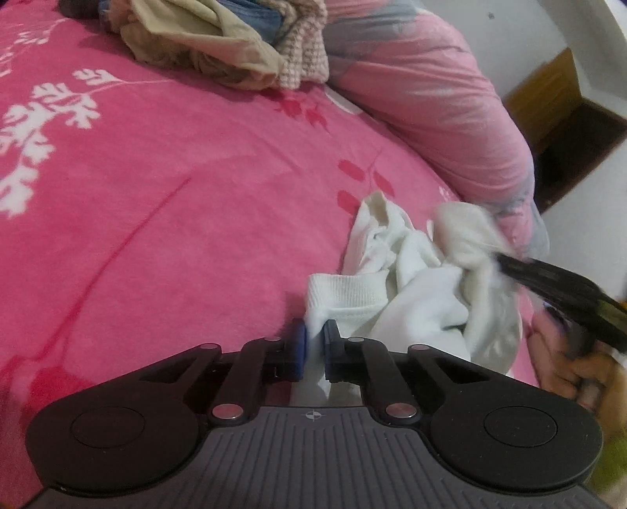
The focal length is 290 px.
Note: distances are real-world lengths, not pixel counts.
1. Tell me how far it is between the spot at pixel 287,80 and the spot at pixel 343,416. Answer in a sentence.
It's about 38.1 cm.
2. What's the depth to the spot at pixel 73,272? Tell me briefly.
9.4 cm from the camera.
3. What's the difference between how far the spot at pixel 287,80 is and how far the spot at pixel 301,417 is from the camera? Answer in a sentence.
I'd say 26.8 cm.
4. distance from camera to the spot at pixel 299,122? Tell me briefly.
Looks like 35.4 cm.
